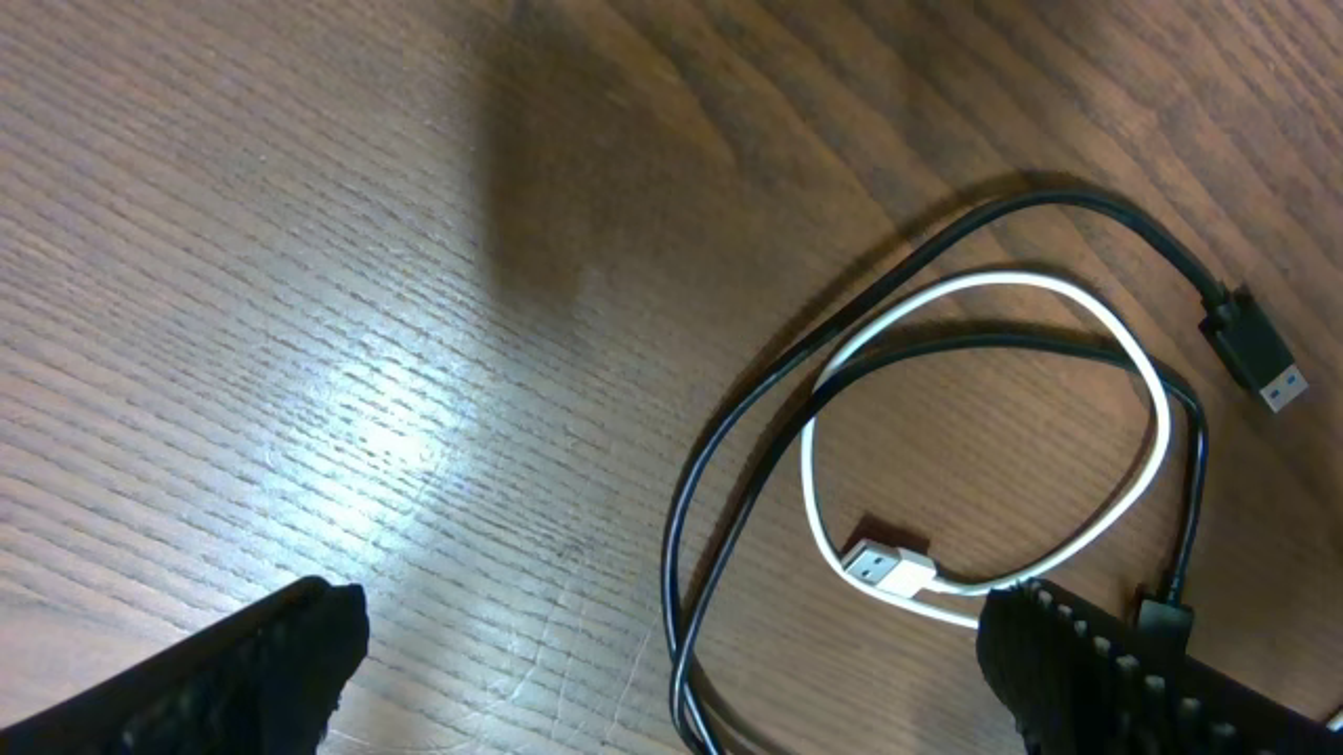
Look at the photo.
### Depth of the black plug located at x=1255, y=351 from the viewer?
20 centimetres

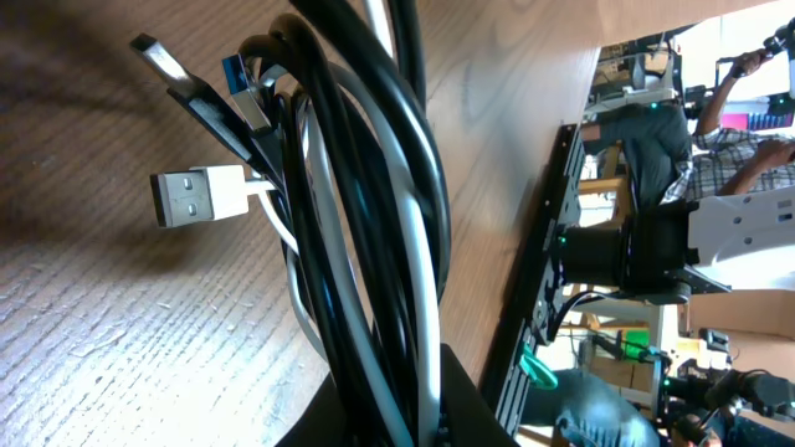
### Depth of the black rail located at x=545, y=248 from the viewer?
43 centimetres

